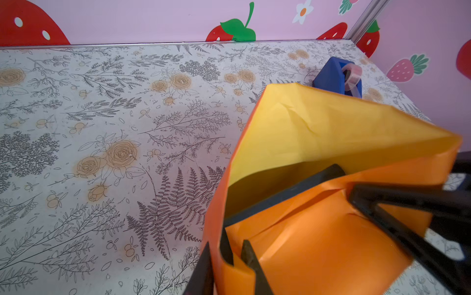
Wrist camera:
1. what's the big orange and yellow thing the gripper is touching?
it looks like an open paper pouch or envelope.
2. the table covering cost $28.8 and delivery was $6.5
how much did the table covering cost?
$28.8
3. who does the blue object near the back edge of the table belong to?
can't tell from the photo
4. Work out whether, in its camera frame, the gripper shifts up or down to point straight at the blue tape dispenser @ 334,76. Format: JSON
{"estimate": "up"}
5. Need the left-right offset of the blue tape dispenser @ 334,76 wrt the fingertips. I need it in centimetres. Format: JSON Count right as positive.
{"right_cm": 20.9}
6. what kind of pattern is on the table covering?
flowers and leafy sprigs
